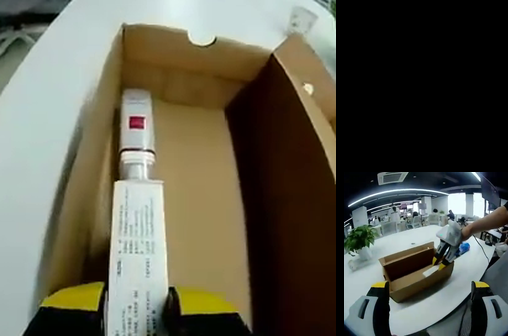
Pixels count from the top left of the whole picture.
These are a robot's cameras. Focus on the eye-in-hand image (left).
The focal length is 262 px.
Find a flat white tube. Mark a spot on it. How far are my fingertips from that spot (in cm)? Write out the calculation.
Where the fingertips would meet: at (161, 270), depth ≈ 12.8 cm
Flat white tube: at (136, 121), depth ≈ 22.2 cm
Ahead = object depth - fingertip depth = 22.2 - 12.8 = 9.4 cm
Right of the fingertips ≈ -1.4 cm
Down from the fingertips ≈ -9.2 cm
Straight-line distance = √(ahead² + right² + down²) = √(9.4² + (-1.4)² + (-9.2)²) = 13.2 cm
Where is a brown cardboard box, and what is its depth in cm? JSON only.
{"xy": [226, 168], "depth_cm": 23.8}
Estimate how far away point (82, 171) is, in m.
0.136
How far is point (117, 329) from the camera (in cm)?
9.1
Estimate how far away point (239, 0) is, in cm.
63.6
